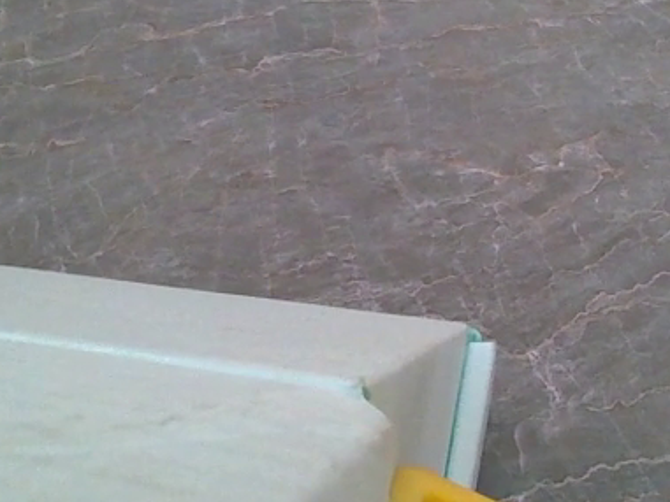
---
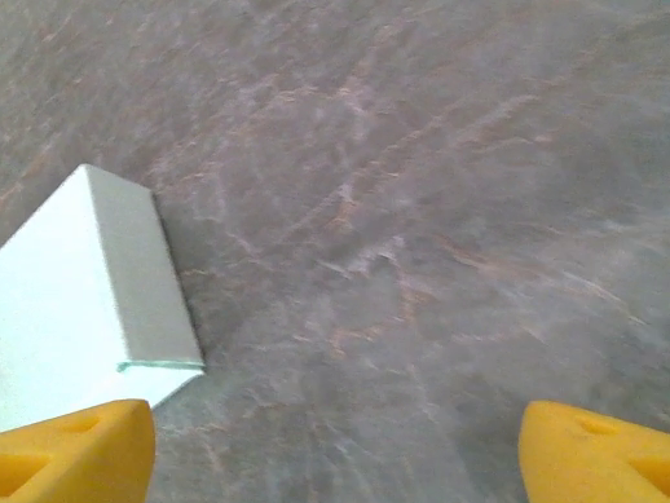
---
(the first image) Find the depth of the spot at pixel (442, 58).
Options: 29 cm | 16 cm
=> 29 cm
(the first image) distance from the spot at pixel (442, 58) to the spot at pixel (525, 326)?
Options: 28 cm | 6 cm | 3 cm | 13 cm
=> 13 cm
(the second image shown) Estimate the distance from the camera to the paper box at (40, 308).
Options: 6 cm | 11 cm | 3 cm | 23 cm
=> 23 cm
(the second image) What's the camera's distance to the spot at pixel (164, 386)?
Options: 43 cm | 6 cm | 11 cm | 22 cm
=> 22 cm
